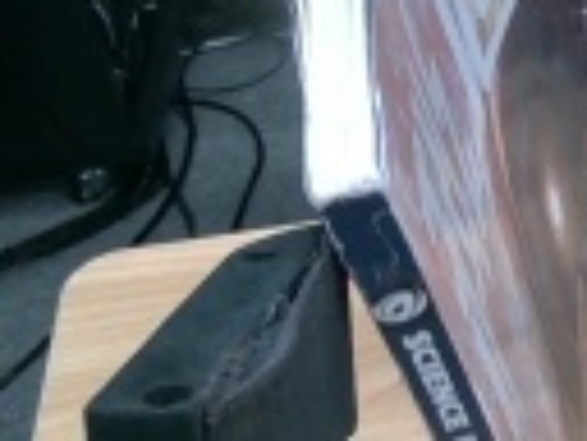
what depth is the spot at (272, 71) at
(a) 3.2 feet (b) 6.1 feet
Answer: (b)
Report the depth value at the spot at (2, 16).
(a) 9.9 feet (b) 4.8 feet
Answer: (b)
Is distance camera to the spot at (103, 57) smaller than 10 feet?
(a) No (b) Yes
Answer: (b)
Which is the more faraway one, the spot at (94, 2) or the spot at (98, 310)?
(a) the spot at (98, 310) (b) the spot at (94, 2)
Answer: (b)
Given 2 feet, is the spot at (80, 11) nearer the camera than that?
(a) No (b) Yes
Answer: (a)
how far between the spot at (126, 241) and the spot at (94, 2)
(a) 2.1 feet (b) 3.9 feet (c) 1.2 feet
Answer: (c)
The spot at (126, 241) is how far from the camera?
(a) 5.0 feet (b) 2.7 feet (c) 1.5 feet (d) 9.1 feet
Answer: (a)
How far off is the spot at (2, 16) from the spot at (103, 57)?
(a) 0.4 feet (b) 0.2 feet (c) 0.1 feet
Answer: (a)
